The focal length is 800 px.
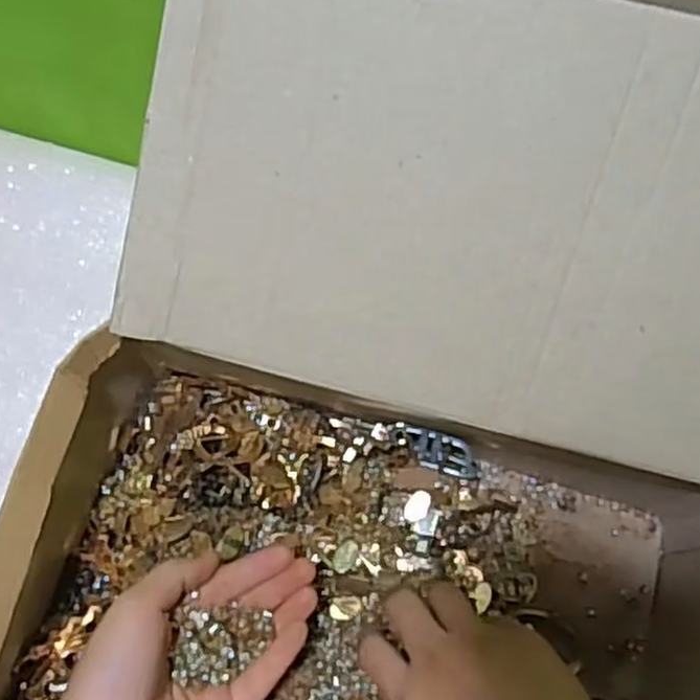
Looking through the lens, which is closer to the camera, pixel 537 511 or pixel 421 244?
pixel 421 244

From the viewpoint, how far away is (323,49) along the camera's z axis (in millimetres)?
342

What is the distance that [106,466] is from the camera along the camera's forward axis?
0.450 meters

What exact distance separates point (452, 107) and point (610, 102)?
0.210 feet

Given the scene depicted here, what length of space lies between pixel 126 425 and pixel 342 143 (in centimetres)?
21.0

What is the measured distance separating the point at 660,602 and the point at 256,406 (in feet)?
0.816

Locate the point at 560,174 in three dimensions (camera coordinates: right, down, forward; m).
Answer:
(0.089, -0.075, 0.347)

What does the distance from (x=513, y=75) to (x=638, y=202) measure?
75 mm

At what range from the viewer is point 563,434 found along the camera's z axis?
380 millimetres

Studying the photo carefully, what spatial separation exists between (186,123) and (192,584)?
20.9 centimetres

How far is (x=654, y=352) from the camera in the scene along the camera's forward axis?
36.1 cm

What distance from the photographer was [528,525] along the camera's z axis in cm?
47.0

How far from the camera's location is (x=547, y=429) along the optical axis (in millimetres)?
380

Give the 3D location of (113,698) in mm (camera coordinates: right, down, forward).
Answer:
(-94, 138, 315)

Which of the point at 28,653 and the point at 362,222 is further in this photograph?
the point at 28,653

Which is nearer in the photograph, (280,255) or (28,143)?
(280,255)

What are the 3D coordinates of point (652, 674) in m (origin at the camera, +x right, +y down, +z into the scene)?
(0.158, 0.170, 0.431)

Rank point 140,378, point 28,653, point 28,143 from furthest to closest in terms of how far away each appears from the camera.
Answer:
point 28,143 > point 140,378 > point 28,653

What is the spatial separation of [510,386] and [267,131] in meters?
0.160

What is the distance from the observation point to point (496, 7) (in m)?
0.329

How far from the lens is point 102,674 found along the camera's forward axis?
318mm

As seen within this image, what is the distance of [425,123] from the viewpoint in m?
0.346

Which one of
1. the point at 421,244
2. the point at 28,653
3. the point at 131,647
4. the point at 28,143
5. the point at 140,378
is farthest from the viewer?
the point at 28,143
